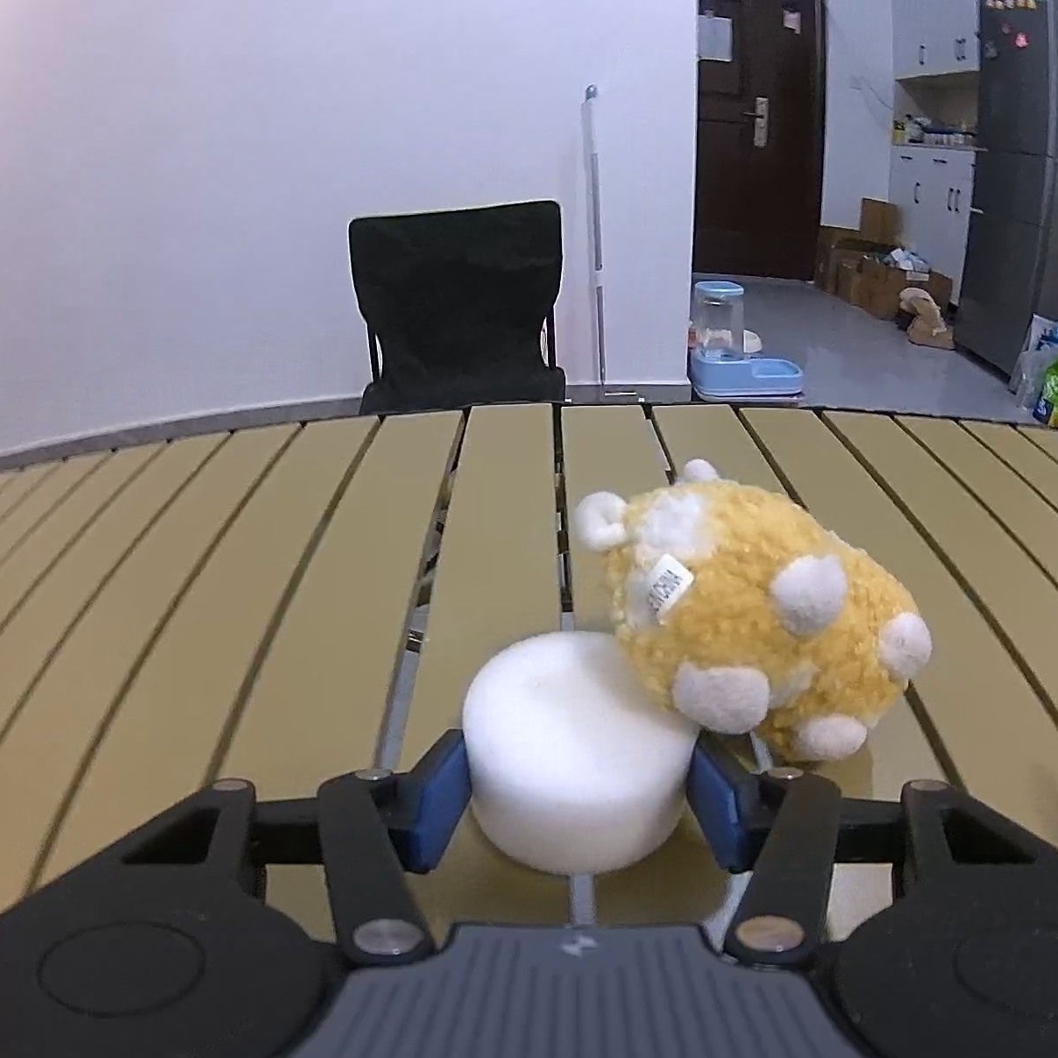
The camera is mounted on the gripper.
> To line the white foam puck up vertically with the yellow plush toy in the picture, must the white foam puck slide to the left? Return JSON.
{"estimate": "no"}
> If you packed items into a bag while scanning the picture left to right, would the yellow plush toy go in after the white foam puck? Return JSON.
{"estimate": "yes"}
